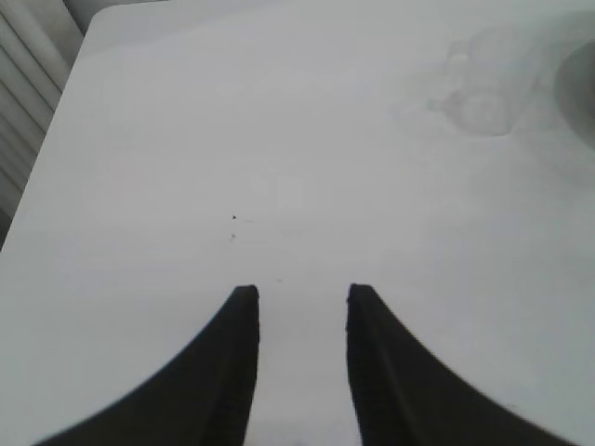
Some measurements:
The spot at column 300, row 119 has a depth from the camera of 48 cm.
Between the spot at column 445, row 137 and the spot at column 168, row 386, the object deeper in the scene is the spot at column 445, row 137.
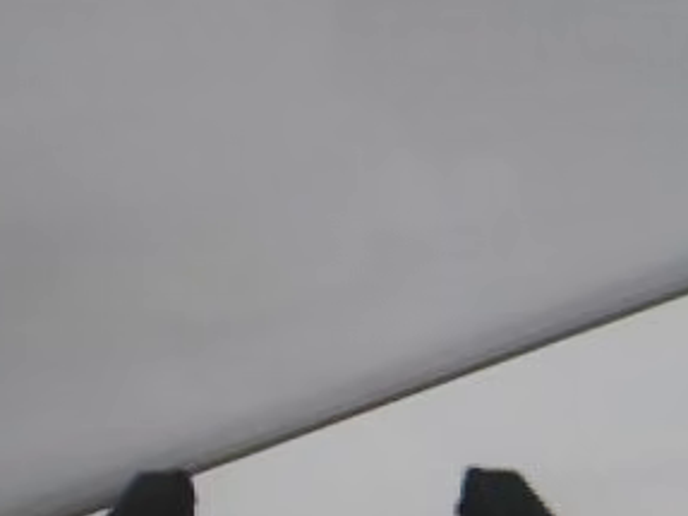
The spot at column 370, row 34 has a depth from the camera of 21 cm.
